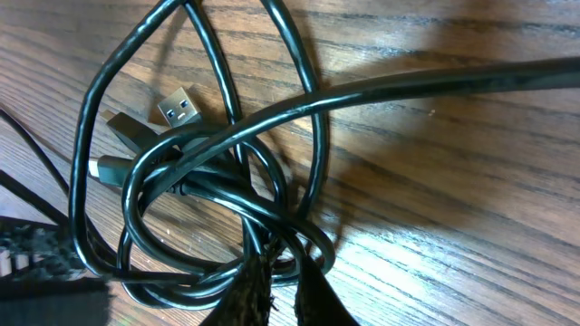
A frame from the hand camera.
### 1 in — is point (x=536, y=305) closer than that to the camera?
no

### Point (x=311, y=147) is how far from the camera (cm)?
9.9

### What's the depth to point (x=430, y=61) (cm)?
7.4

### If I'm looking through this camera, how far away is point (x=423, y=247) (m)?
0.094

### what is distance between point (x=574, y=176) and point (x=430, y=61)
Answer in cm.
4.3

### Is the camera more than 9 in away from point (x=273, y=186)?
no

